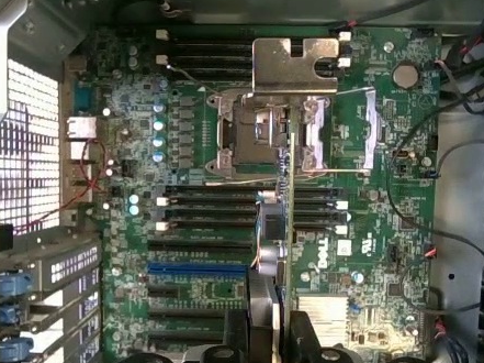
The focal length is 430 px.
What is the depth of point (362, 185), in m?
0.36
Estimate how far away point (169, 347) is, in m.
0.38
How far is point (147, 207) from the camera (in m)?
0.37
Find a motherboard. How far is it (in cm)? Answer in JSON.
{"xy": [238, 175], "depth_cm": 36.6}
